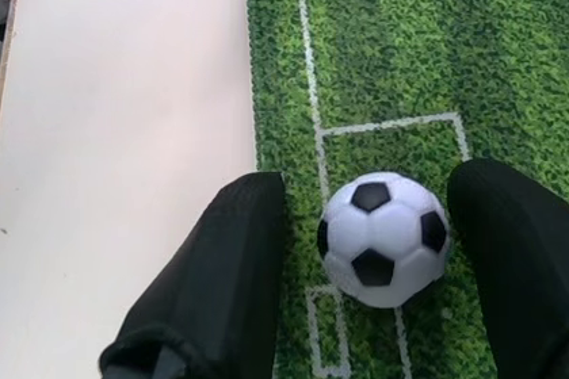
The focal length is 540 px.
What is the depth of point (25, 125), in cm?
11.7
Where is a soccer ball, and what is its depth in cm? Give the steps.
Position in the image: (382, 228)
Endpoints: (328, 277), (436, 200)
Span in the image = sqrt((436 - 328)**2 + (277 - 200)**2) = 133 px
Physical span ~ 2.1 cm
Depth = focal length * physical span / span in the image = 540 * 2.1 / 133 = 8.5 cm
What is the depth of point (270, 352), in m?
0.076
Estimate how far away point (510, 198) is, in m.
0.079
